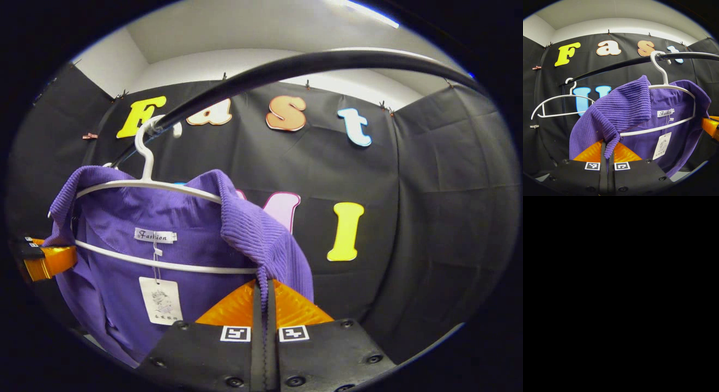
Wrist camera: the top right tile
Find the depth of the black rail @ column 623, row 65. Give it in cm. Around 21.7 cm.
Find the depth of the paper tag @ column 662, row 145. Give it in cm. Around 18.5 cm.
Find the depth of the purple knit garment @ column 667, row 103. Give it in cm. Around 19.9 cm.
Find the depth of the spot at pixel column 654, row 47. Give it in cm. Around 76.6 cm.
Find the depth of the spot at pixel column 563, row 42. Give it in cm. Around 68.2 cm.
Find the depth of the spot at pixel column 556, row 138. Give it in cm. Around 63.6 cm.
